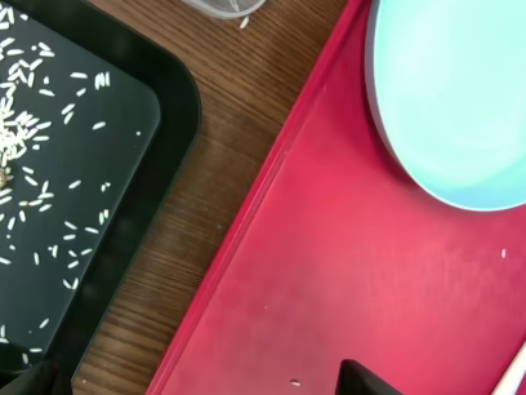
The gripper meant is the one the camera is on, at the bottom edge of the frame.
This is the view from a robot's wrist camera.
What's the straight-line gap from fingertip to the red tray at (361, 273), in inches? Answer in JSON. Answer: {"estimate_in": 7.6}
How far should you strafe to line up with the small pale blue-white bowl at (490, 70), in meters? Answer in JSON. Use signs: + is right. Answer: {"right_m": 0.168}
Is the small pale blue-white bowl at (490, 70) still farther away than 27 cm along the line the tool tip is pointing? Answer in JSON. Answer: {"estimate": false}
